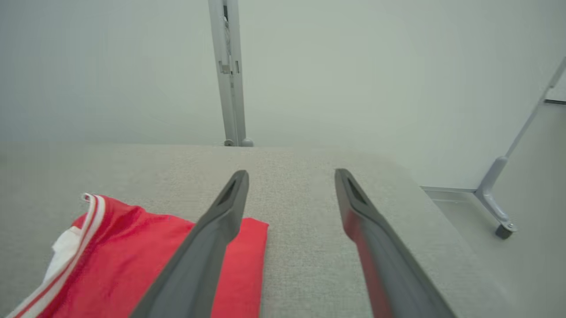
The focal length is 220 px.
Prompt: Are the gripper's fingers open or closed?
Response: The gripper's fingers are open, with a gap between them.

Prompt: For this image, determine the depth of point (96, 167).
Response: I'd estimate 39.1cm.

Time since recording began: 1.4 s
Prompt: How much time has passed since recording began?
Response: 1.4 seconds have passed since recording began.

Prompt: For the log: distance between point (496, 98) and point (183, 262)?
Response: Somewhere around 95.0cm.

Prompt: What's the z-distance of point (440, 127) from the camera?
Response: Its depth is about 72.7cm.

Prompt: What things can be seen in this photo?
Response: A red and white piece of fabric, a grey tabletop, two gripper fingers, a metal post, a pale wall and a wheeled metal leg are in view.

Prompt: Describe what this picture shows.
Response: A robot gripper's view over a speckled grey table, with red and white cloth at the lower left and a pale wall behind.

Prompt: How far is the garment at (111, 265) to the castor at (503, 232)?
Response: They're about 114.4cm apart.

